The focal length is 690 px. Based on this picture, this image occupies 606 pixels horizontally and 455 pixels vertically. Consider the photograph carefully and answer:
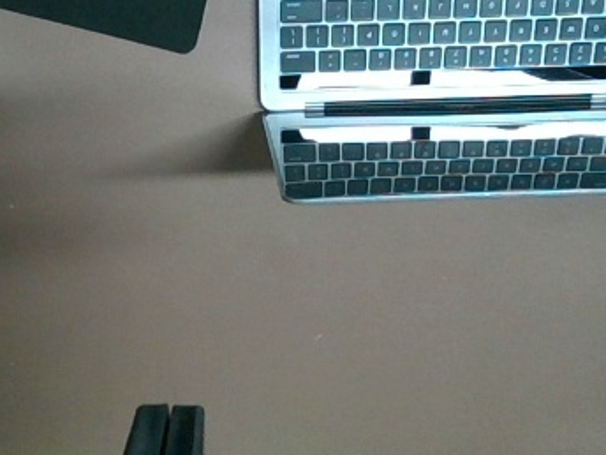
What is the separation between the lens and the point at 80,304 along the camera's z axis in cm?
56.3

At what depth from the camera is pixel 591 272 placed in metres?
0.610

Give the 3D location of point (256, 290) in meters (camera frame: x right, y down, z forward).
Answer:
(-0.041, 0.052, 0.578)

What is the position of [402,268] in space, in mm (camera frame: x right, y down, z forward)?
(81, 34, 587)

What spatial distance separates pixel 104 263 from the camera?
0.553 meters

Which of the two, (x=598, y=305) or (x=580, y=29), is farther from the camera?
(x=598, y=305)

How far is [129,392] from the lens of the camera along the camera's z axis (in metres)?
0.601

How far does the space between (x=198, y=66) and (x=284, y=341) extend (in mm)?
247

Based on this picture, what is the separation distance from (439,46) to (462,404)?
0.323 m

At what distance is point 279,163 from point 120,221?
0.686ft

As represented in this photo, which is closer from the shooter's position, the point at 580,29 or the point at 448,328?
the point at 580,29

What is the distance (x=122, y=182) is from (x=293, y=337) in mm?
199

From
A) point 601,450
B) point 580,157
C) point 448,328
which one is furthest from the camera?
point 601,450

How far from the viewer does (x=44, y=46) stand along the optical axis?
48.3 cm

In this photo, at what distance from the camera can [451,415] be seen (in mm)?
648

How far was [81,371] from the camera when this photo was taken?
588 mm

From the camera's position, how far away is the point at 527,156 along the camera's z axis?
402mm

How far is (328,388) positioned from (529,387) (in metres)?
0.180

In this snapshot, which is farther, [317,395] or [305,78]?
[317,395]

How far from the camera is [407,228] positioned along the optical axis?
574 millimetres

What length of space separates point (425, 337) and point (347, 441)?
124mm

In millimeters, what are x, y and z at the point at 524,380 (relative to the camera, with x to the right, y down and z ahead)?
(193, 134, 643)

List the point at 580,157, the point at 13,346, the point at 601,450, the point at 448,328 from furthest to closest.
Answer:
1. the point at 601,450
2. the point at 448,328
3. the point at 13,346
4. the point at 580,157
